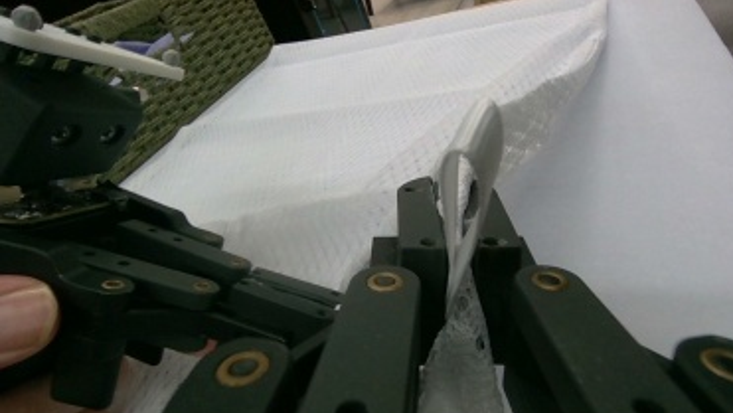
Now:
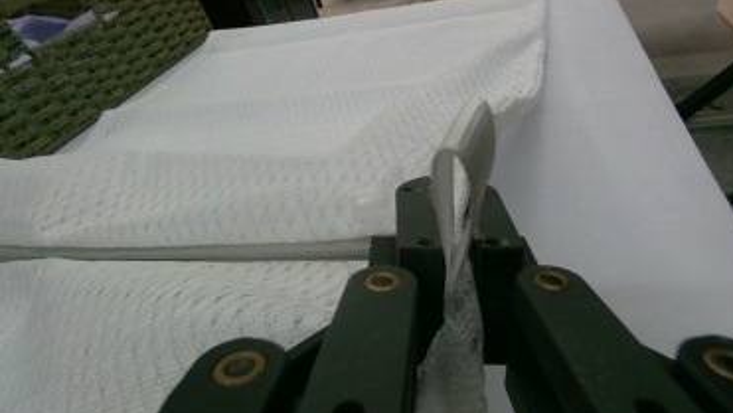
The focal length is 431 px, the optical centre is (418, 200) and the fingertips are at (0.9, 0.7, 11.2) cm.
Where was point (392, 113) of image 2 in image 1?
[447, 120]
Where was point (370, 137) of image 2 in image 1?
[425, 144]
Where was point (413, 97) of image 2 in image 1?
[468, 103]
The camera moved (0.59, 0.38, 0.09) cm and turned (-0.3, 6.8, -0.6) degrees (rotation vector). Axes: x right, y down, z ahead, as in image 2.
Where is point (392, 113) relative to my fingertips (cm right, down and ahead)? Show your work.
Match in image 1: (447, 120)
Lens distortion: small
Without the rotation = (447, 120) rotated by (0.3, -6.8, 0.6) degrees = (397, 118)
Disparity in x = 397 − 392 = 5 px, too small to triangulate
Depth ≈ 26.1 cm
Right of the camera = (x − centre x) × depth / focal length = (392 − 418) × 26.1 / 431 = -1.6 cm
Down from the camera = (y − centre y) × depth / focal length = (113 − 200) × 26.1 / 431 = -5.3 cm
Offset = (right, down, depth) − fingertips = (-1.6, -5.3, 26.1) − (0.9, 0.7, 11.2) = (-2.5, -6.0, 14.9) cm
Would closing now pinch that exact spot? no
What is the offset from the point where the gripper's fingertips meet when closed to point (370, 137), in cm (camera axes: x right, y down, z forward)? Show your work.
Match in image 1: (425, 144)
Lens distortion: small
Without the rotation = (425, 144) rotated by (0.3, -6.8, 0.6) degrees = (374, 141)
Disparity in x = 374 − 370 = 4 px, too small to triangulate
Depth ≈ 24.3 cm
Right of the camera = (x − centre x) × depth / focal length = (370 − 418) × 24.3 / 431 = -2.7 cm
Down from the camera = (y − centre y) × depth / focal length = (137 − 200) × 24.3 / 431 = -3.6 cm
Offset = (right, down, depth) − fingertips = (-2.7, -3.6, 24.3) − (0.9, 0.7, 11.2) = (-3.6, -4.3, 13.1) cm
Would closing now pinch that exact spot? no
